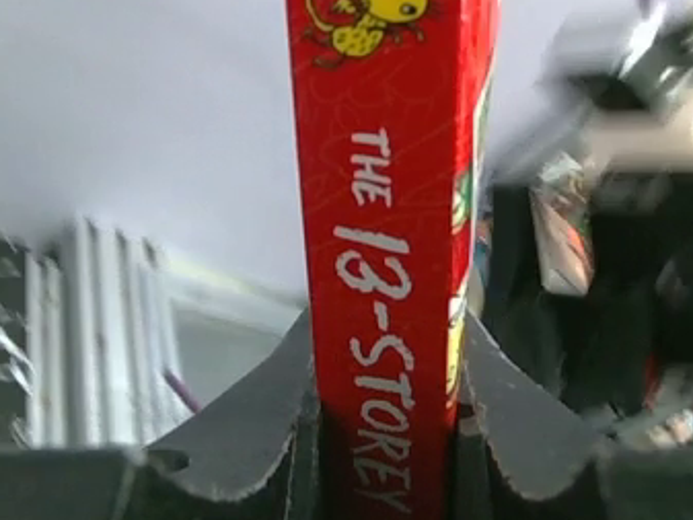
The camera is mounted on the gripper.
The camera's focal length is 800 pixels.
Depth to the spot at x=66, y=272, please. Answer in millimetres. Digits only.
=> 676
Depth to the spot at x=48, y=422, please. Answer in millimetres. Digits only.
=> 589
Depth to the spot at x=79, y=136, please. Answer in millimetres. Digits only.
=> 638
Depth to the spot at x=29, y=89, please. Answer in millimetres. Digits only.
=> 587
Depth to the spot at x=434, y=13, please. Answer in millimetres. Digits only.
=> 66
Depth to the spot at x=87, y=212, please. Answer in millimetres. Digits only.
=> 714
